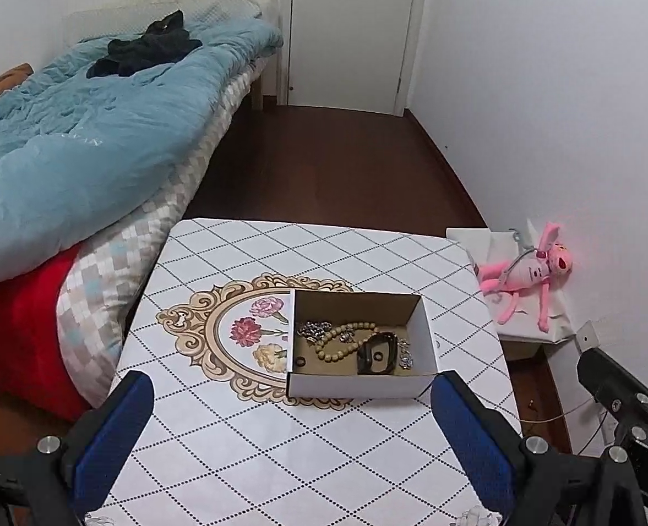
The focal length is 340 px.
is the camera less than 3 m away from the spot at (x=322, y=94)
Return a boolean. True
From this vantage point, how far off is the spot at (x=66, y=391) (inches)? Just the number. 17
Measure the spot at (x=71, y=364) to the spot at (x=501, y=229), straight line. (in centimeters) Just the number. 140
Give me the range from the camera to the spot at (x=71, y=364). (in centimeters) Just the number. 39
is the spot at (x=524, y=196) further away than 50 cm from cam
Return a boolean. True
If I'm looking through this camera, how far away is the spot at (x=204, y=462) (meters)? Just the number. 0.32
